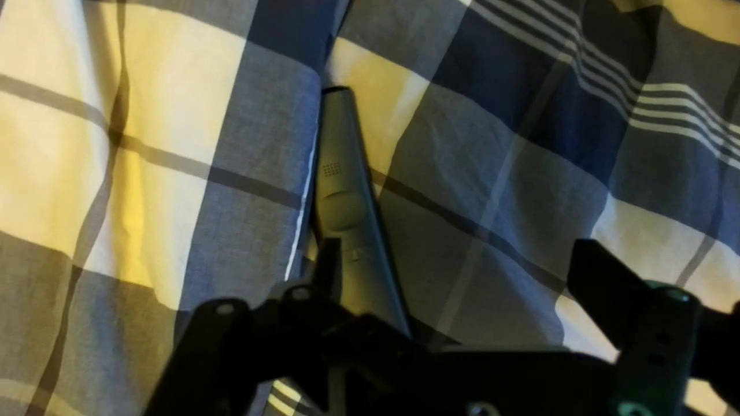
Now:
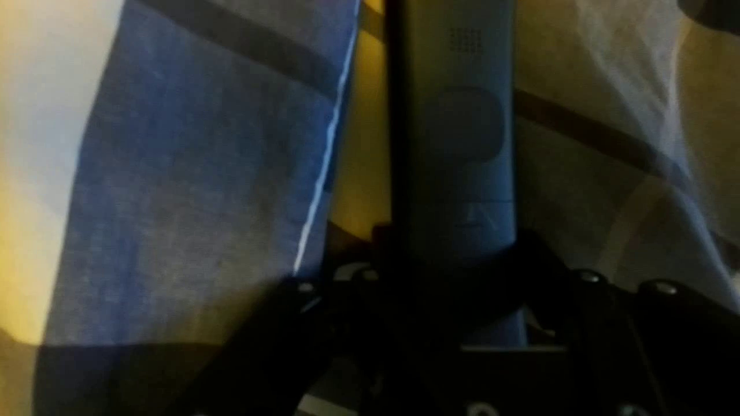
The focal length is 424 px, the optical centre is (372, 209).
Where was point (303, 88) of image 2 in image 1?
[280, 205]
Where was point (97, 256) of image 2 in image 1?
[197, 278]
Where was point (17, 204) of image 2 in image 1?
[171, 259]
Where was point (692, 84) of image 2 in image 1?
[517, 180]
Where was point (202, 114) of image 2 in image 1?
[237, 221]
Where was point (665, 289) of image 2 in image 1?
on the gripper
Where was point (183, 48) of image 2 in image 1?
[229, 195]
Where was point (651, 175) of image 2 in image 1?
[478, 236]
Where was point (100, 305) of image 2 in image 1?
[198, 297]
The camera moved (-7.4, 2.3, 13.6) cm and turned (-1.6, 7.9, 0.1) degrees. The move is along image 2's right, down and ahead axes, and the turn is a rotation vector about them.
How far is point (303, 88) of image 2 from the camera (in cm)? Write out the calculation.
In image 1: (280, 205)
Lens distortion: small
Without the rotation = (280, 205) rotated by (1.6, -7.9, -0.1) degrees = (216, 193)
Parallax in y = 193 − 88 = 105 px
Pixels from centre = 193 − 209 = -16 px
Depth = (focal length × move down − pixels from centre × move ahead) ÷ parallax = (424 × 2.3 − (-16) × 13.6) ÷ 105 = (975.2 − (-217.6)) ÷ 105 = 1192.8 ÷ 105 = 11.4 cm
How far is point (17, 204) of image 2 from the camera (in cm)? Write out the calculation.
In image 1: (171, 259)
Lens distortion: small
Without the rotation = (171, 259) rotated by (1.6, -7.9, -0.1) degrees = (95, 251)
Parallax in x = 95 − 17 = 78 px
Pixels from centre = 95 − 372 = -277 px
Depth = (focal length × move right − pixels from centre × move ahead) ÷ parallax = (424 × (-7.4) − (-277) × 13.6) ÷ 78 = (-3137.6 − (-3767.2)) ÷ 78 = 629.6 ÷ 78 = 8.1 cm
